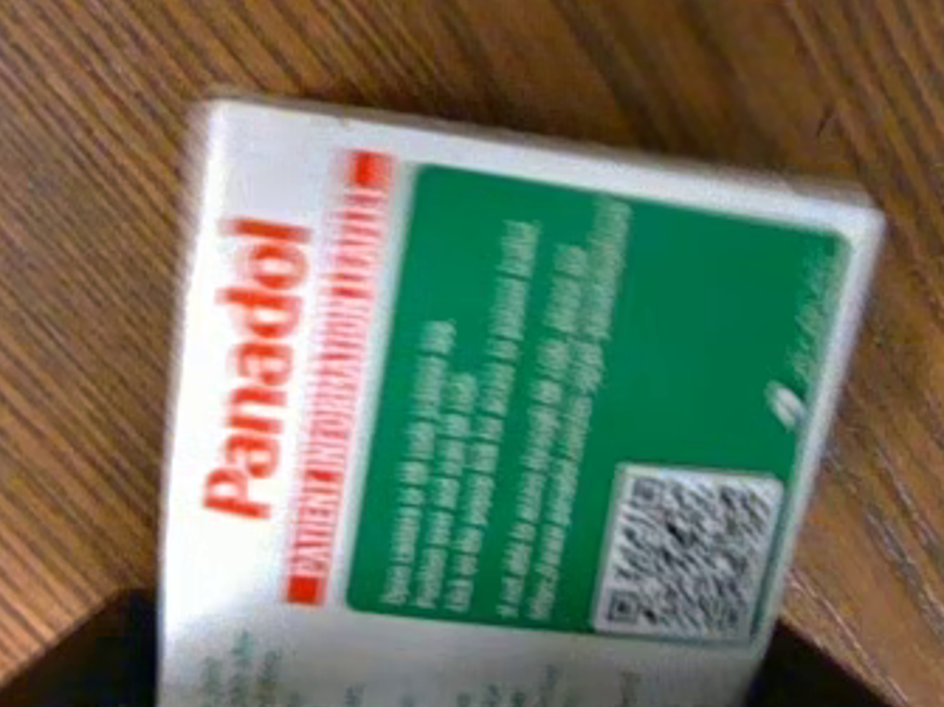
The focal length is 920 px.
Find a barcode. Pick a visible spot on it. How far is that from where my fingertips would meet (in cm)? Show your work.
Where the fingertips would meet: at (428, 635), depth ≈ 9.5 cm
Barcode: at (694, 522), depth ≈ 7.3 cm
Forward = object depth − fingertip depth = 7.3 − 9.5 = -2.2 cm
Right of the fingertips ≈ 2.1 cm
Down from the fingertips ≈ -1.7 cm
Total distance = √(forward² + right² + down²) = √((-2.2)² + 2.1² + (-1.7)²) = 3.5 cm
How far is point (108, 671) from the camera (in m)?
0.077
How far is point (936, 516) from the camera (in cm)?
10.3
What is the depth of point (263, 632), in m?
0.073
